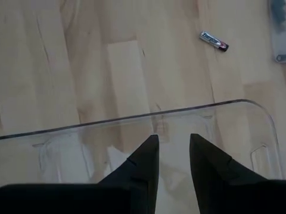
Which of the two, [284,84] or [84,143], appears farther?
[284,84]

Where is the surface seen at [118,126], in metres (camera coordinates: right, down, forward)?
(-0.031, 0.025, 0.256)

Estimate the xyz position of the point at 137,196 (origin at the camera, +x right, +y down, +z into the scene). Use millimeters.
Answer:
(-1, 22, 47)

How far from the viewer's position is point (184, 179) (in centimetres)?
26.0

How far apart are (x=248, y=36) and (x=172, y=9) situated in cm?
11.8

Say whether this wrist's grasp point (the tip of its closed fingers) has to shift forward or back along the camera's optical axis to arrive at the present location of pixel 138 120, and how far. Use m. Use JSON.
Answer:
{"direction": "forward", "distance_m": 0.150}

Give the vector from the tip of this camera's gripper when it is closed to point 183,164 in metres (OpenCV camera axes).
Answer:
(0.040, 0.059, 0.152)

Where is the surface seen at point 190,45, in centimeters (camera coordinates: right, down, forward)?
(6.7, -8.6, 26.7)

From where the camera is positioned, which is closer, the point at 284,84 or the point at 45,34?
the point at 45,34

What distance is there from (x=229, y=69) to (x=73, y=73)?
0.698ft

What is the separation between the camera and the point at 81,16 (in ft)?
0.845

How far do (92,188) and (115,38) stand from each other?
249mm

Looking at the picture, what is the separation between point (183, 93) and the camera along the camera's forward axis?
264 millimetres

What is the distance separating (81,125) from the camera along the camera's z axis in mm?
253

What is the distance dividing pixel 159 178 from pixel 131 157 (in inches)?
7.88

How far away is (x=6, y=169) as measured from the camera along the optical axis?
24.5 centimetres

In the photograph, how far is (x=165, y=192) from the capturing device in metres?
0.257

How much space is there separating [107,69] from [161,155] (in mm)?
136

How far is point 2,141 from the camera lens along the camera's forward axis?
246mm

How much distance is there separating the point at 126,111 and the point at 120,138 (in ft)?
0.118

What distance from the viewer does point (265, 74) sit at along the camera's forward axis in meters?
0.274

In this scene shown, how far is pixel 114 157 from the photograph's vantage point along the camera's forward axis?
10.02 inches

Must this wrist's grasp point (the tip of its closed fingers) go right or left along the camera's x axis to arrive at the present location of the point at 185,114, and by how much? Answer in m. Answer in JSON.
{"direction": "right", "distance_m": 0.043}

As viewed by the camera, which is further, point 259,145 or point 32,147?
point 259,145

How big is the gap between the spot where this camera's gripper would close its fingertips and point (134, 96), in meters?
0.157
